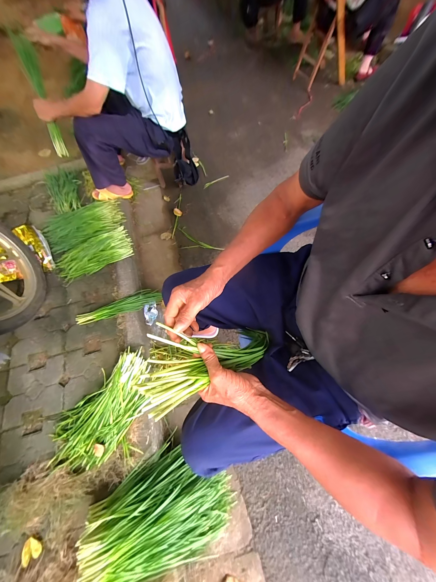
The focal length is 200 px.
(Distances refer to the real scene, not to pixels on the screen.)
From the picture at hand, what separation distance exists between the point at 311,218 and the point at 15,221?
5.323 feet

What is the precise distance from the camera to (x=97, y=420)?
74.7 centimetres

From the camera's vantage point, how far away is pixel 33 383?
0.837 m

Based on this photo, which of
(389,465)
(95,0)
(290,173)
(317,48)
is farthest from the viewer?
(317,48)

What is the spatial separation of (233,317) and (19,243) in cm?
115.7

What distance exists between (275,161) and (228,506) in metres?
1.836

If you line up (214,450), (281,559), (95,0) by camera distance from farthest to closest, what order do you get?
(281,559) → (95,0) → (214,450)

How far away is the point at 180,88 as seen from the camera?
37.96 inches

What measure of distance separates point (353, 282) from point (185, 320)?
0.257 m

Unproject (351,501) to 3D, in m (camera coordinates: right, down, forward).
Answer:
(0.162, 0.254, 0.237)

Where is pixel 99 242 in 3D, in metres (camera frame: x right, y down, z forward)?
(-0.621, -0.252, 1.030)

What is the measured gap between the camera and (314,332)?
13.81 inches

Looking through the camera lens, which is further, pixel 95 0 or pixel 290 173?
pixel 290 173

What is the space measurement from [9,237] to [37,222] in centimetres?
29.4

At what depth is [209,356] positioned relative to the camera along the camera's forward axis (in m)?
0.338

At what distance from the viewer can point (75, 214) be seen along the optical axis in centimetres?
109.4

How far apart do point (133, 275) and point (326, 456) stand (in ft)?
3.300

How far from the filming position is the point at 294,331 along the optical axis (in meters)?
0.441

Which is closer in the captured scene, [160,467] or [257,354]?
[257,354]

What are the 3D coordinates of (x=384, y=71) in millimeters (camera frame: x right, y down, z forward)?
(165, -216, 194)

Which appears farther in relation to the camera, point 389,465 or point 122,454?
point 122,454

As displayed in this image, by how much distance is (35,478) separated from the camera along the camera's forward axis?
701 millimetres

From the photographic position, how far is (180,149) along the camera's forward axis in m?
1.076
